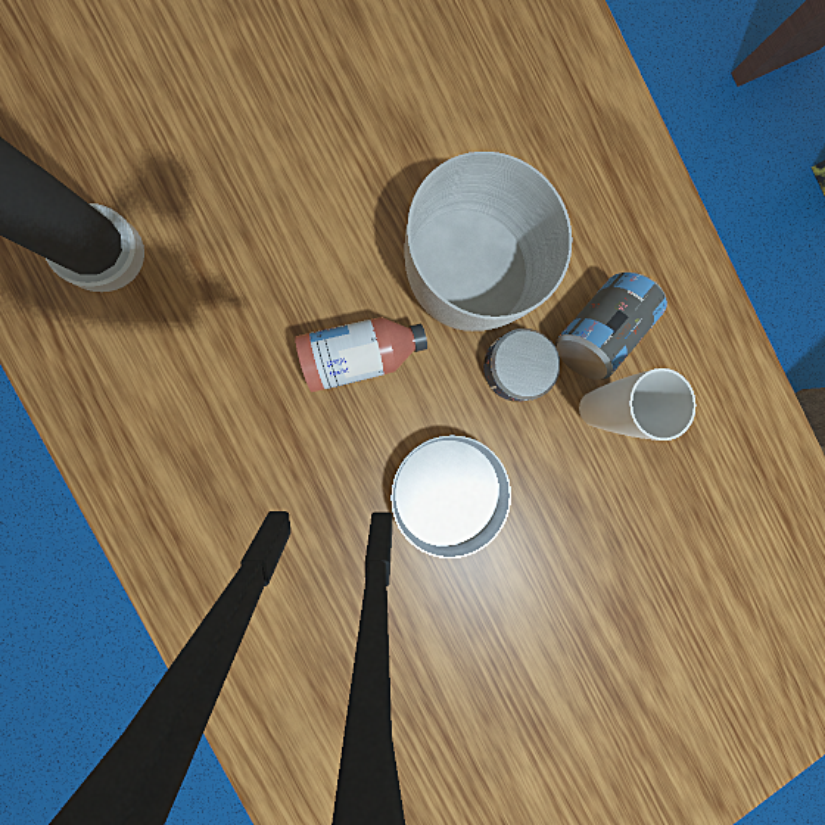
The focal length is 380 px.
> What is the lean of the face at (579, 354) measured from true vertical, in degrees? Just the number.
0
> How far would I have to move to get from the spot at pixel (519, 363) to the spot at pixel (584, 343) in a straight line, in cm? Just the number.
7.1
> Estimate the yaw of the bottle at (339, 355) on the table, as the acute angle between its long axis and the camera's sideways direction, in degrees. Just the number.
15
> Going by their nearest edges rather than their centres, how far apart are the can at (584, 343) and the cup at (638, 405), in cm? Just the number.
0.6
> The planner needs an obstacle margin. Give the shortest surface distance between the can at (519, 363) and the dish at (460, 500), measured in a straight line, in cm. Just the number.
6.4
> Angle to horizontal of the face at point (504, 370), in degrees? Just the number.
2
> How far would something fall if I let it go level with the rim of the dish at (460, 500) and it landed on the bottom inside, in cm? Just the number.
2.1
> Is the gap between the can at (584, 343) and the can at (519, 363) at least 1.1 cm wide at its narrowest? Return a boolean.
false
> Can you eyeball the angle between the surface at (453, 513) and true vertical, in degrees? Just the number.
90
